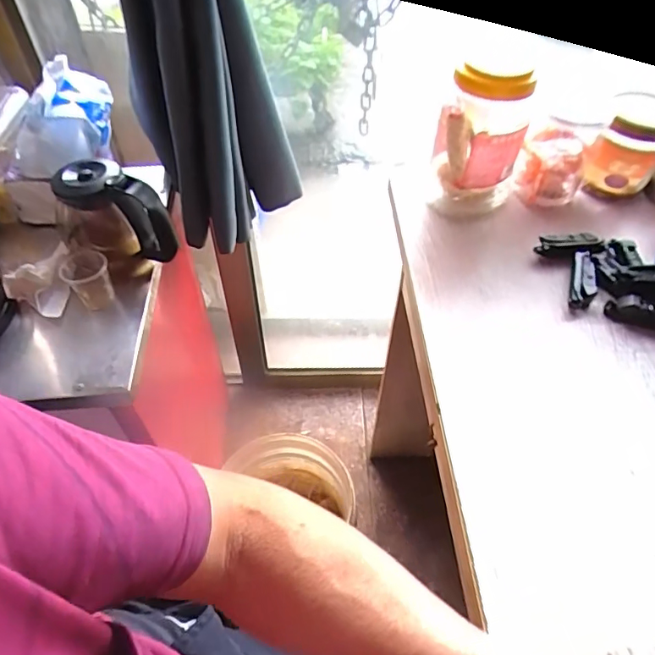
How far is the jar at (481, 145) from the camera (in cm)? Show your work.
Edge pixels: (489, 56), (456, 216)
Real size ≈ 18.5 cm
Size in pixels = √((489 - 456)² + (216 - 56)²) = 163 px
Focal length ≈ 500 px
Distance = focal length · real size / size in pixels = 500 · 18.5 / 163 = 56.7 cm
